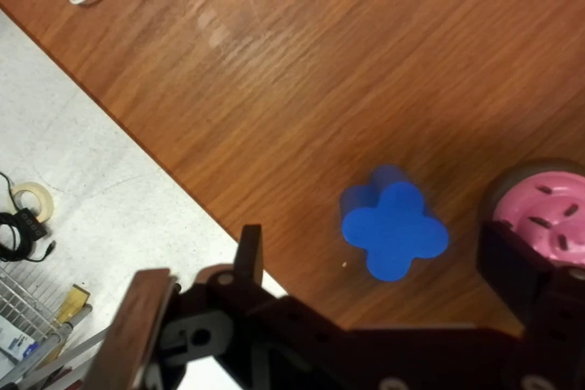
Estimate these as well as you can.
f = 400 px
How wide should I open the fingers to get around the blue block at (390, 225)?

3.2 centimetres, roughly.

